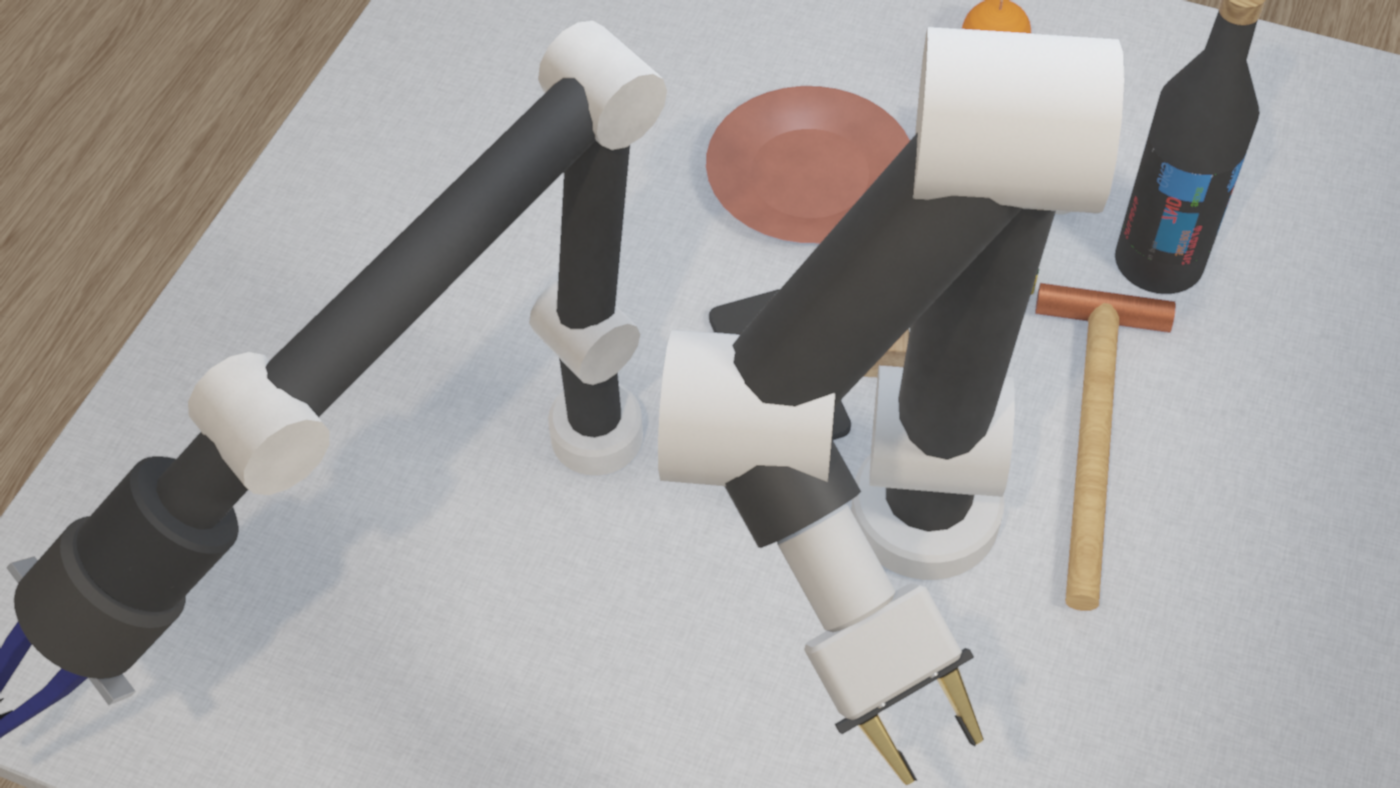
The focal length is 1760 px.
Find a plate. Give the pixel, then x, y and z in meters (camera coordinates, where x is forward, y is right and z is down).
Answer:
(800, 159), at (1.555, 0.089, -0.208)

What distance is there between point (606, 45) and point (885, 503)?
428mm

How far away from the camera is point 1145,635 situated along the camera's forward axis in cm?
129.3

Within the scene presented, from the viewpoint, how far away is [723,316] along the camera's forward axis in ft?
4.77

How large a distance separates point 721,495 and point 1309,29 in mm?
1665

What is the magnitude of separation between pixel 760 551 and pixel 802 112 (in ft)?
1.47

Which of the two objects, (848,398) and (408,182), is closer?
(848,398)

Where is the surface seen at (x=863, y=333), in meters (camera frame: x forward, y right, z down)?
(0.921, 0.086, -0.032)

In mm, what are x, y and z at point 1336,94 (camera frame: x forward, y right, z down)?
(1596, 578, -272)

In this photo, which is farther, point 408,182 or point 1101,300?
point 408,182

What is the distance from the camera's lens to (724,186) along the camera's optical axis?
1.52 meters

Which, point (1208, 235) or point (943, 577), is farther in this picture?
point (1208, 235)

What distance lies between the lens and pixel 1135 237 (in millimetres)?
1438

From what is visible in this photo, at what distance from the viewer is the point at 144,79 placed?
2.60m

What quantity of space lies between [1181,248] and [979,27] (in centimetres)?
30.0

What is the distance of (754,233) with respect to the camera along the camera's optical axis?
151.4 centimetres

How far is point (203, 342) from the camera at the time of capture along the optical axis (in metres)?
1.46

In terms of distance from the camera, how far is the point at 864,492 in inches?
52.15
